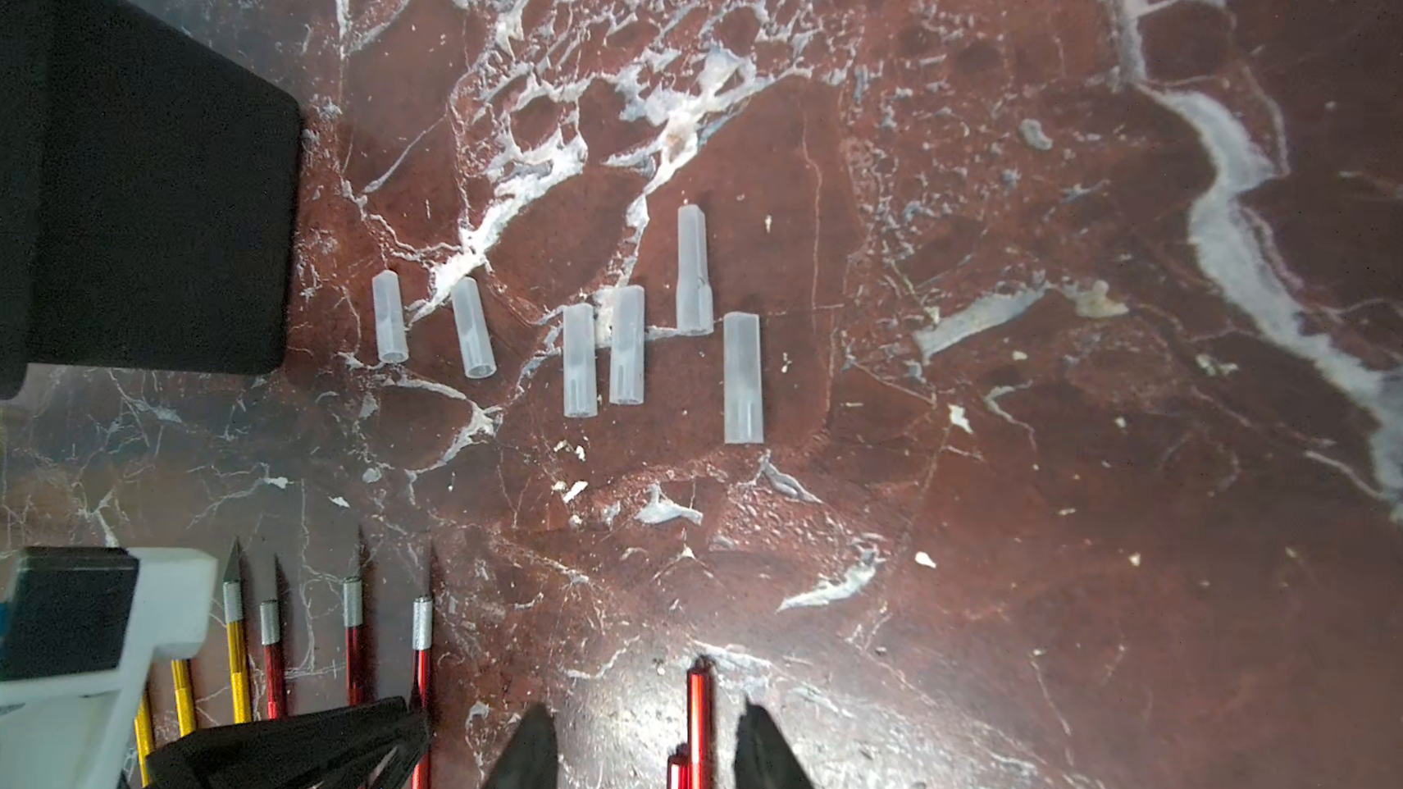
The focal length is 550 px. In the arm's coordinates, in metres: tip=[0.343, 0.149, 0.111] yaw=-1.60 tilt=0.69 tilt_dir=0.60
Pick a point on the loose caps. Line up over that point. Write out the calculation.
Loose caps: at (578, 362)
Where the gripper would land: (772, 605)
Offset right in the image ~ -0.070 m
Offset up in the image ~ 0.079 m
Image right, in the arm's axes = (cos(yaw), sin(yaw)) = (cos(-1.60), sin(-1.60)) = (-0.029, -1.000)
Image up, in the arm's axes = (-sin(yaw), cos(yaw)) = (1.000, -0.029)
Move = offset right * image right + offset up * image up = -0.070 * (-0.029, -1.000) + 0.079 * (1.000, -0.029) = (0.081, 0.068) m
New position = tip + move = (0.343, 0.149) + (0.081, 0.068) = (0.424, 0.217) m
Distance to move = sqrt(0.081**2 + 0.068**2) = 0.106 m
Already lined up (within 0.02 m)? 0.106 >= 0.02, so no
